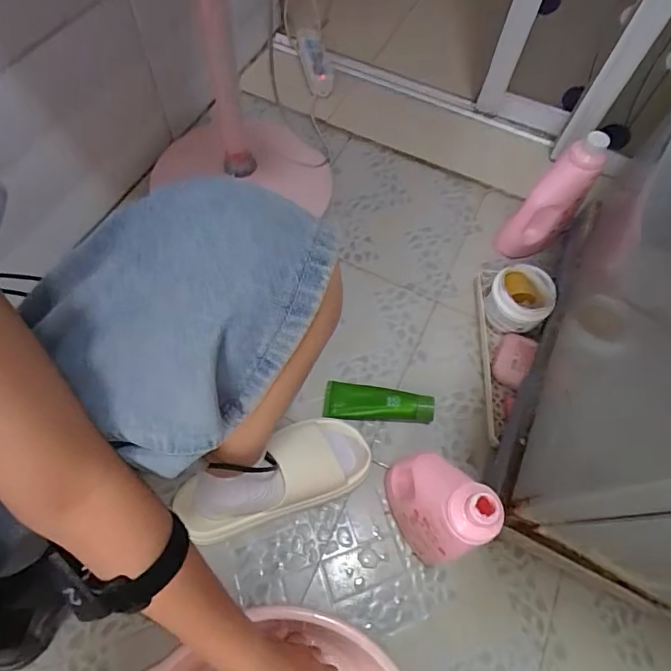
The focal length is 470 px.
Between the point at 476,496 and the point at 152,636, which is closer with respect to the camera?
the point at 476,496

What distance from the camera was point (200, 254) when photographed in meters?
0.25

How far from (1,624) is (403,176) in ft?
2.90

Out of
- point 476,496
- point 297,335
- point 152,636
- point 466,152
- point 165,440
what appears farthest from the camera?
point 466,152

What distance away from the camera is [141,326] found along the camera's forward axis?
0.27 m

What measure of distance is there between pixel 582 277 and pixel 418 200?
337 mm

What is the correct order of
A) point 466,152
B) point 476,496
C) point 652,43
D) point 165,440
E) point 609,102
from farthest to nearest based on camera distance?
point 466,152 > point 609,102 > point 652,43 > point 476,496 > point 165,440

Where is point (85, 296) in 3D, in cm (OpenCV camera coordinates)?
(-14.6, -2.3, 27.2)

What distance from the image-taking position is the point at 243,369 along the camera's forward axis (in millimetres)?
291

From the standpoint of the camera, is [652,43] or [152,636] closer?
[152,636]

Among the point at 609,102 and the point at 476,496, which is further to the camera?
the point at 609,102

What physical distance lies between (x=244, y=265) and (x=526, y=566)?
601 millimetres

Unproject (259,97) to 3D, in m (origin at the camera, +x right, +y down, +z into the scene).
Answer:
(-0.164, -0.517, 1.012)

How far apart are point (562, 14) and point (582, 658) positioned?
3.229 ft

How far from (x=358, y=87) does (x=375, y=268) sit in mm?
453

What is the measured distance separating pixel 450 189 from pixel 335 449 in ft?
1.87

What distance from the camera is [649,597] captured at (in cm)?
53.2

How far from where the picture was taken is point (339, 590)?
0.61 meters

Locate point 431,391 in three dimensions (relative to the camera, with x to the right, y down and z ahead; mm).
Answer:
(152, 89, 735)

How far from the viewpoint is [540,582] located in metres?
0.62

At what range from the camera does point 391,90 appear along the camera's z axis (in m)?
1.01

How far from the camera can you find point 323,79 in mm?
958

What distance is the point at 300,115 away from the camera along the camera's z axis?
0.98m
